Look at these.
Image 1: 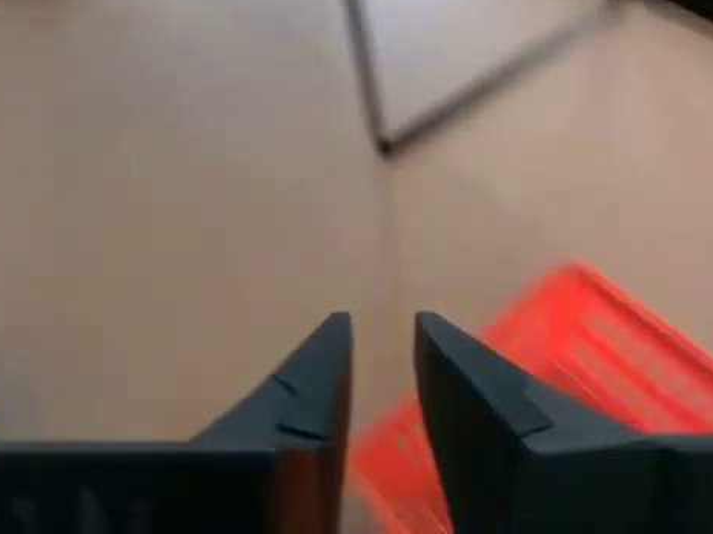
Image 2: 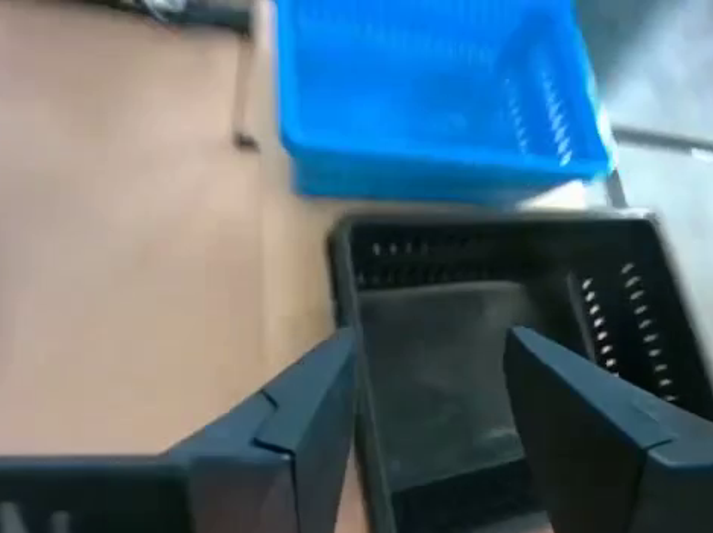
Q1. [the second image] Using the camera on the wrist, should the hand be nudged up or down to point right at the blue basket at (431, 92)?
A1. The answer is up.

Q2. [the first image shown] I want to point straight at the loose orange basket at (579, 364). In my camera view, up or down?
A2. That's a move down.

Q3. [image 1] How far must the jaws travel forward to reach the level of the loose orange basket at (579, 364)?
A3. Approximately 0.080 m.

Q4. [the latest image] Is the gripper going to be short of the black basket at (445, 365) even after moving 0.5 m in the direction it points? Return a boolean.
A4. False

